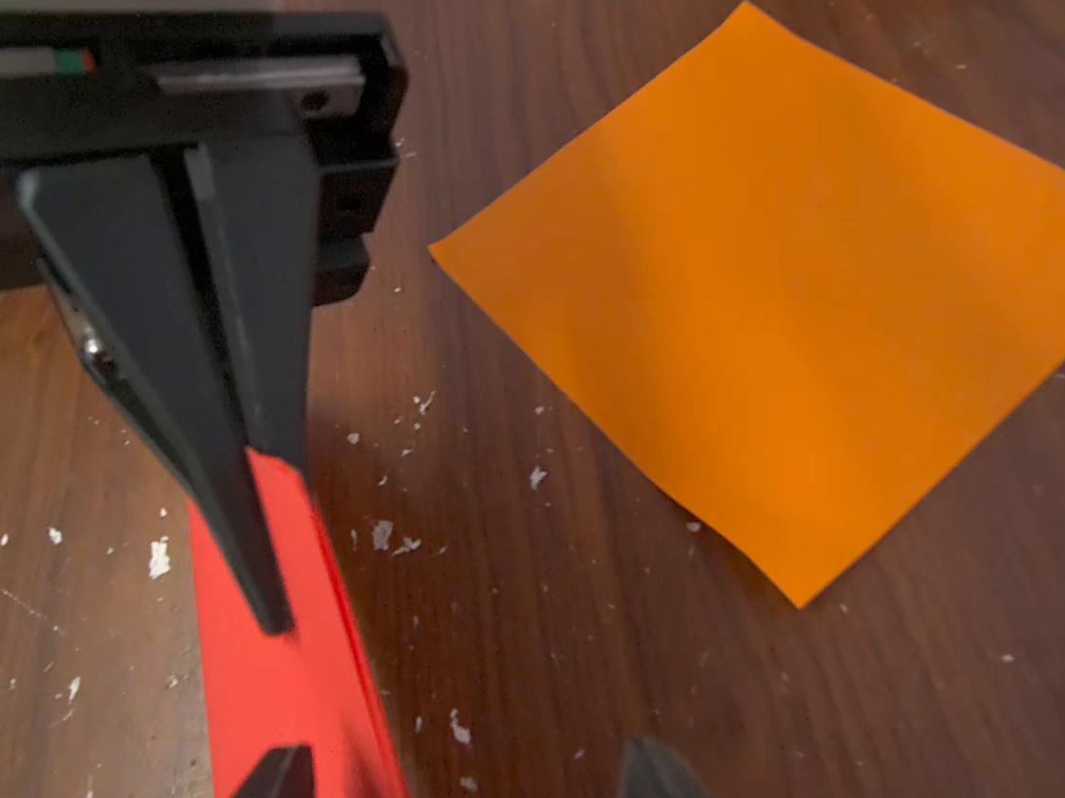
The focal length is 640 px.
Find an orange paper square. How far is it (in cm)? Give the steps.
Pixel: (804, 289)
Edge pixels: (652, 81), (990, 431)
Apparent span = sqrt((990 - 652)^2 + (431 - 81)^2) = 487 px
Actual span: about 19.6 cm
Distance from the camera = focal length * actual span / apparent span = 640 * 19.6 / 487 = 25.8 cm
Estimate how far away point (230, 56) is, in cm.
12.7
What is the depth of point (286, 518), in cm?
11.3
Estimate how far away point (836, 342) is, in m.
0.23
